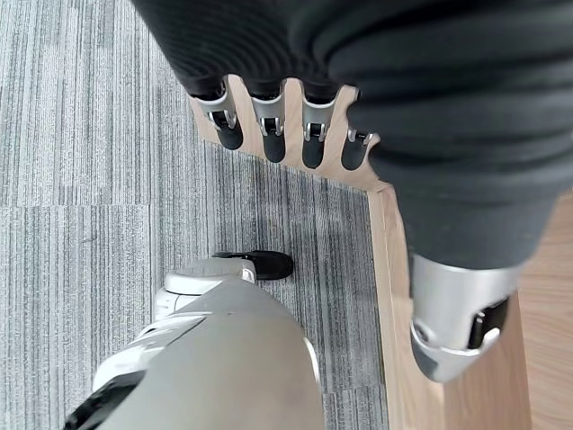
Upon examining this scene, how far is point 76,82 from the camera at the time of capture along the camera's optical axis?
632 mm

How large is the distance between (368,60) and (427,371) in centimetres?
8.8

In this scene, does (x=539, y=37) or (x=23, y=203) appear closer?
(x=539, y=37)

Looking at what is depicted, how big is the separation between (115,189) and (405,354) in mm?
723

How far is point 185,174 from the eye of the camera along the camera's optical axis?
641mm

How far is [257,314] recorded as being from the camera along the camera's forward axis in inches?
7.26

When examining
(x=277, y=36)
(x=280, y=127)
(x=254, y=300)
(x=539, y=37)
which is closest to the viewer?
(x=539, y=37)

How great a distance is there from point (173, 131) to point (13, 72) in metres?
0.34

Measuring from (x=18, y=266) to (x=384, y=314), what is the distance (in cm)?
77.2

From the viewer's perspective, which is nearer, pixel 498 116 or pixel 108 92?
pixel 498 116

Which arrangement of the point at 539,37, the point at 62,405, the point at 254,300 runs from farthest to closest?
the point at 62,405
the point at 254,300
the point at 539,37

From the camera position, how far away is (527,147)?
0.147 ft

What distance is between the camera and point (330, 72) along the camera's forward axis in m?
0.06

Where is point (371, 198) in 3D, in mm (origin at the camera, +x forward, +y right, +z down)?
(692, 212, -41)

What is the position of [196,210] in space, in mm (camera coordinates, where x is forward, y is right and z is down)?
(633, -199, -10)

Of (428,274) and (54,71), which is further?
(54,71)

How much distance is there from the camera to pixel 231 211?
0.65 meters

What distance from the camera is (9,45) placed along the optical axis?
62.1cm

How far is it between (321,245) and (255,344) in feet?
1.75

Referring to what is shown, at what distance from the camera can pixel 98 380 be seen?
16.1 cm

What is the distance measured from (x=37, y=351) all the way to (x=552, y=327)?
3.461 feet

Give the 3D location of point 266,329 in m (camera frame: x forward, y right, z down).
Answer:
(0.169, -0.012, 0.070)

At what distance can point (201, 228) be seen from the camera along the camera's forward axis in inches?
24.74
